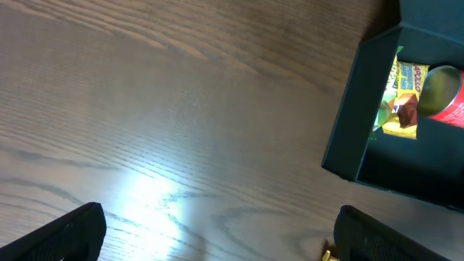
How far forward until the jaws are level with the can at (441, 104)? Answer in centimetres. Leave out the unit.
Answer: 21.4
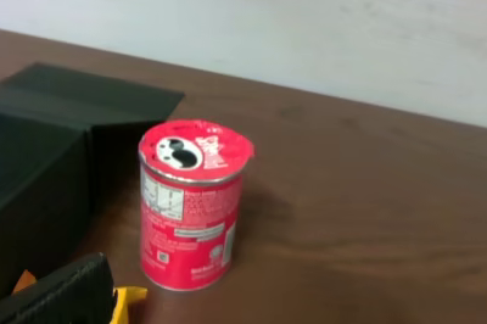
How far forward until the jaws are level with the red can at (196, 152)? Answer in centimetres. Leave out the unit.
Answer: 15.5
